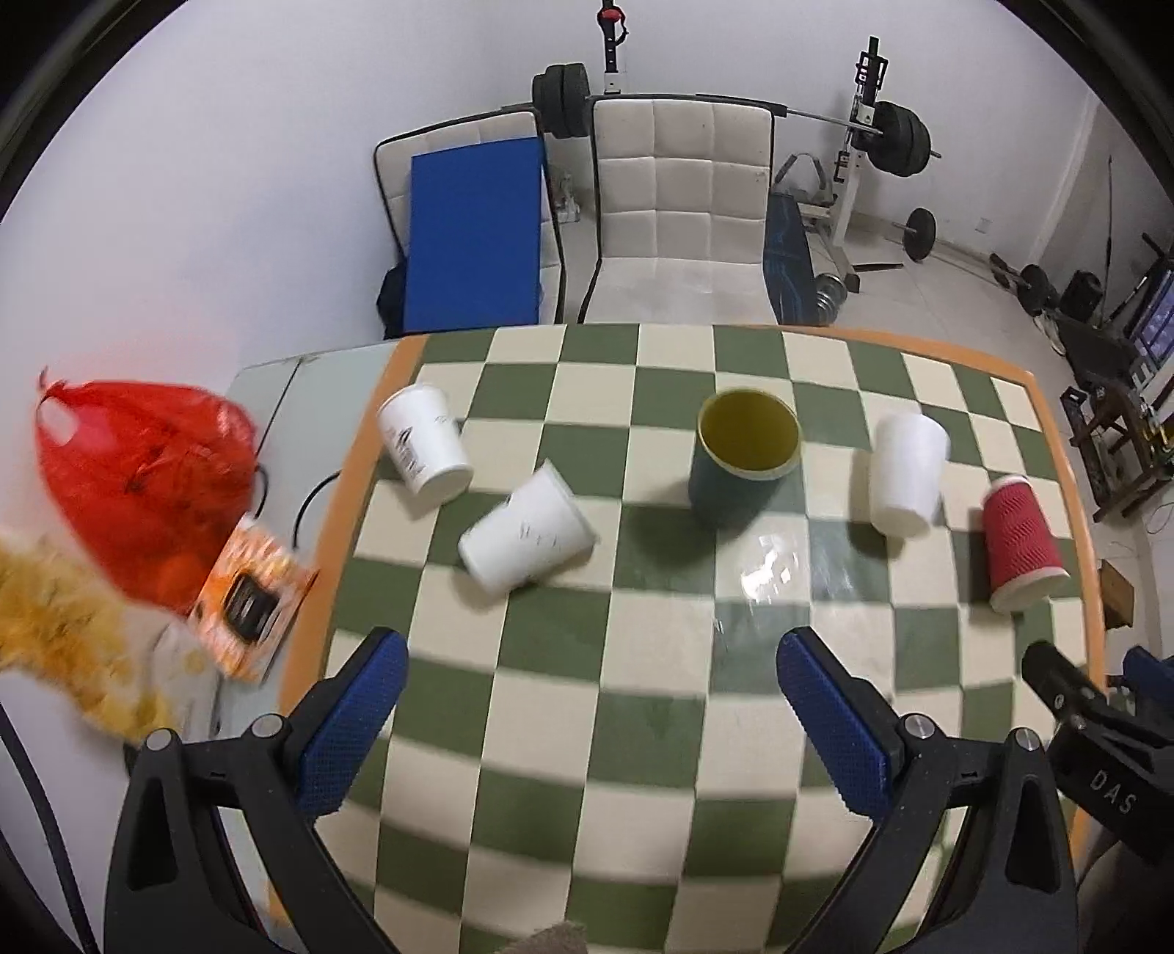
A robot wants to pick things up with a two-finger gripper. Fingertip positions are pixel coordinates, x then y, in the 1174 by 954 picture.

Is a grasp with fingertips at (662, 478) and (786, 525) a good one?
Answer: No

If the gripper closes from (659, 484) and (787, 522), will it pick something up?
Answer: No

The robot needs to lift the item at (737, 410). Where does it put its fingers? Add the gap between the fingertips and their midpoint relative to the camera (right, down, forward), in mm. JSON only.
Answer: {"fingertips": [[684, 430], [801, 476]], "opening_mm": 90, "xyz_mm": [107, -32, 304]}

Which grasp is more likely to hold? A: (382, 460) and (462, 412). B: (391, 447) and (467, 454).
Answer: A

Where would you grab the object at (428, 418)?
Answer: [[384, 467], [467, 425]]

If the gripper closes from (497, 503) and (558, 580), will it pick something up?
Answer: Yes

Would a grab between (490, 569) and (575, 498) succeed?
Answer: No

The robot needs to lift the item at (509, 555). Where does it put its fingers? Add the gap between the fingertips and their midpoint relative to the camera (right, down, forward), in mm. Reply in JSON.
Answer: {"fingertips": [[506, 493], [562, 577]], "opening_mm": 83, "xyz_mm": [-43, 26, 333]}

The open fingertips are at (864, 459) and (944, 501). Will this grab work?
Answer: Yes

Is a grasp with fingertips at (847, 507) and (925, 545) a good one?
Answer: No

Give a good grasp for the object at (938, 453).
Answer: [[865, 458], [943, 495]]

